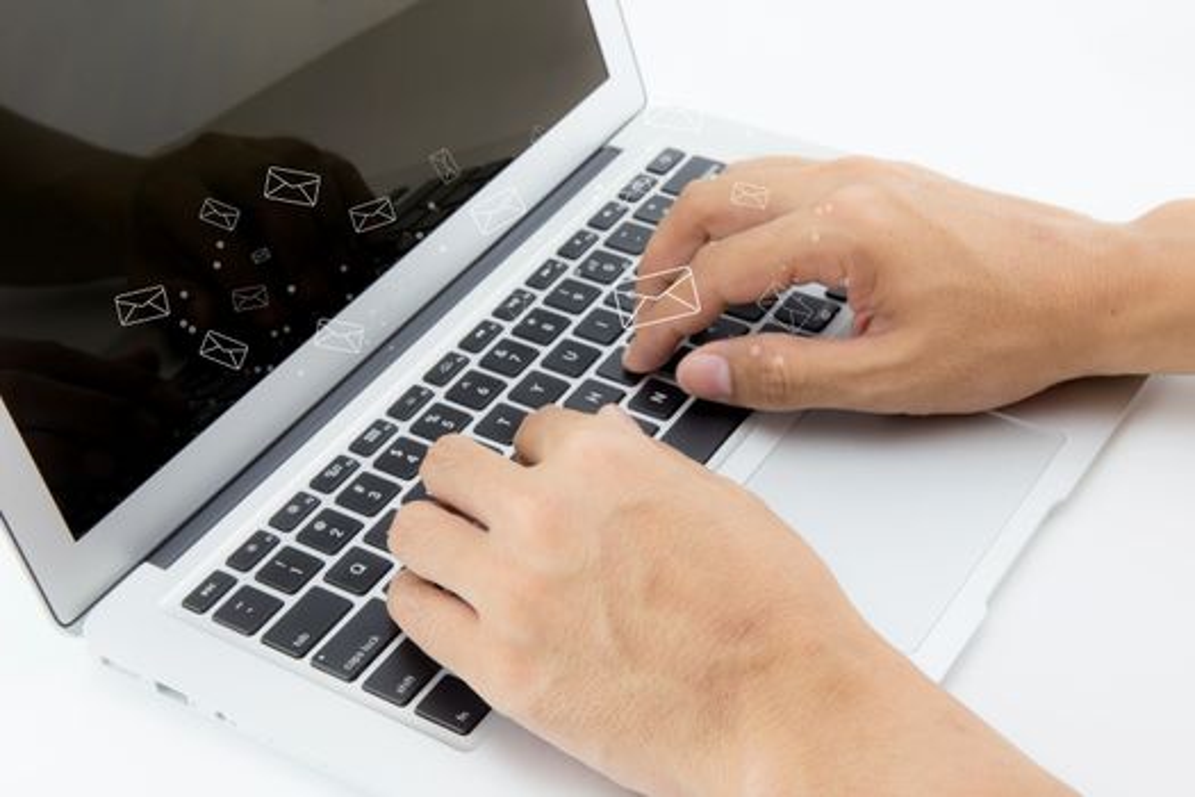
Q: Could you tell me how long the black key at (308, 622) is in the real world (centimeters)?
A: 2.6
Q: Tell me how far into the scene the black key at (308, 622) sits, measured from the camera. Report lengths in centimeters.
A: 78.2
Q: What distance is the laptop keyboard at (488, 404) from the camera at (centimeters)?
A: 85.3
